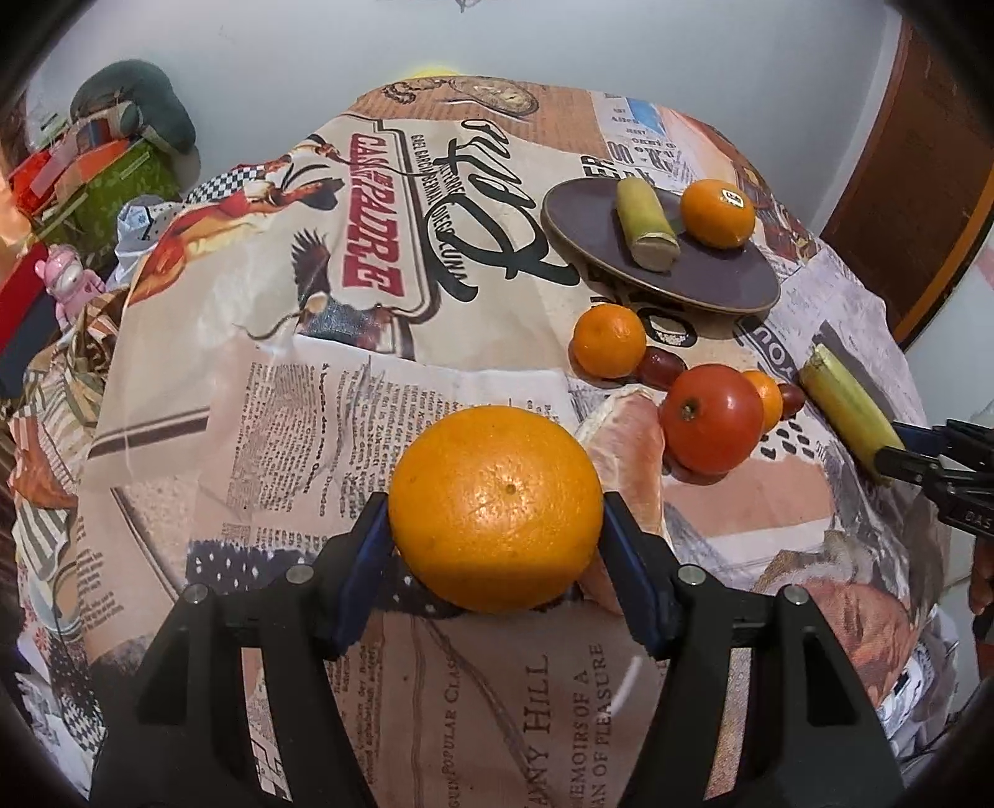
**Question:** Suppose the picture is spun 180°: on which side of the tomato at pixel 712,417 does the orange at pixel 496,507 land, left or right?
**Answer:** Right

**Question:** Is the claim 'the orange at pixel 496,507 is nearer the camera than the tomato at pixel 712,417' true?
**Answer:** Yes

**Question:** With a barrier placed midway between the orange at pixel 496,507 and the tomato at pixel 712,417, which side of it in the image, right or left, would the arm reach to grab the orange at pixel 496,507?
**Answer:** Left

